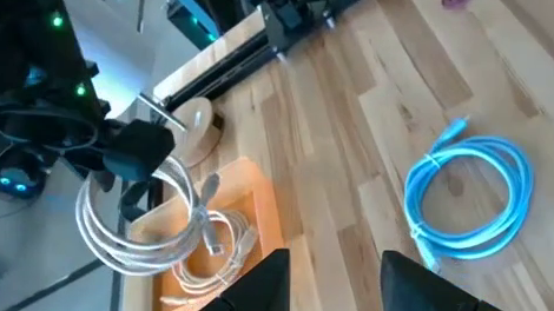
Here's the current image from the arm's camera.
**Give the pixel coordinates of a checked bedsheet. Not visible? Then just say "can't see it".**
can't see it

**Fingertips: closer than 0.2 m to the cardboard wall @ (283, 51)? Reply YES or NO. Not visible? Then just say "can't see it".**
can't see it

